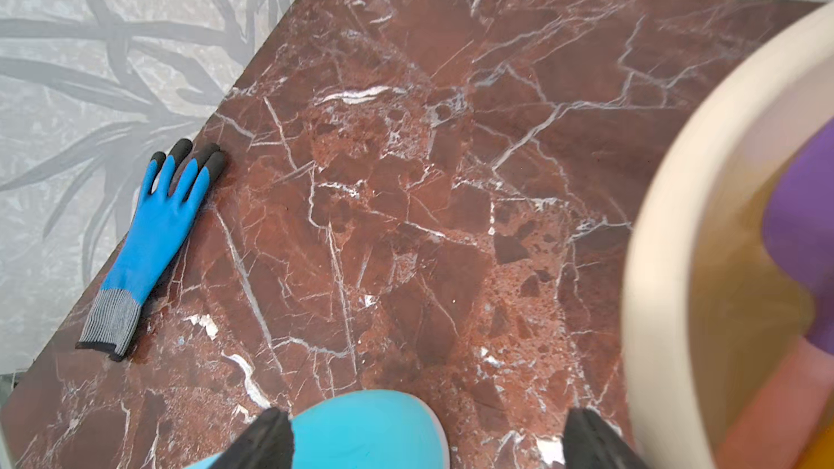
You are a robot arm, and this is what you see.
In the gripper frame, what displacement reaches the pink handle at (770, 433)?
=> right: 148 millimetres / down: 67 millimetres / forward: 44 millimetres
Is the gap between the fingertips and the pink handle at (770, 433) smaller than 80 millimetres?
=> no
